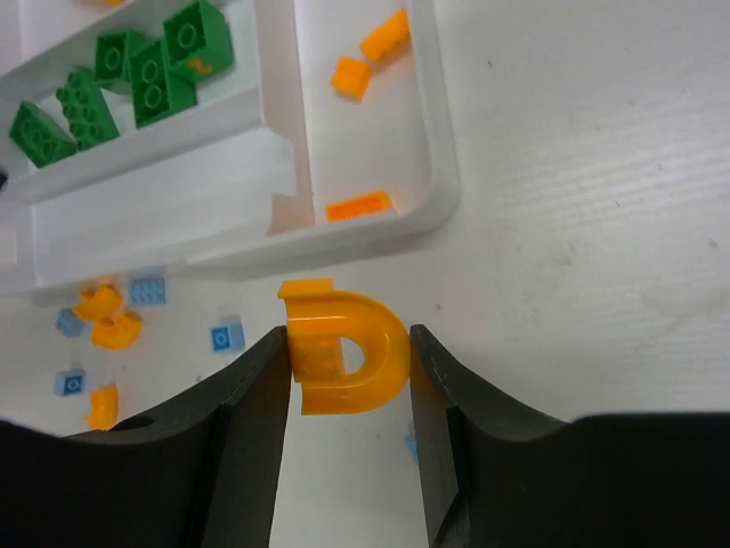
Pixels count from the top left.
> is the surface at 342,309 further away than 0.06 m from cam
Yes.
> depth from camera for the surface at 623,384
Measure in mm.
184 mm, roughly.
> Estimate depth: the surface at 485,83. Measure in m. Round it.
0.21 m from the camera.
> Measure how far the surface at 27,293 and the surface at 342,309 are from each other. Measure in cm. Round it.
That's roughly 30 cm.
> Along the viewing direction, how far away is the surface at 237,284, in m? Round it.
About 0.27 m from the camera.
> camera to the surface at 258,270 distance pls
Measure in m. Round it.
Somewhere near 0.26 m.
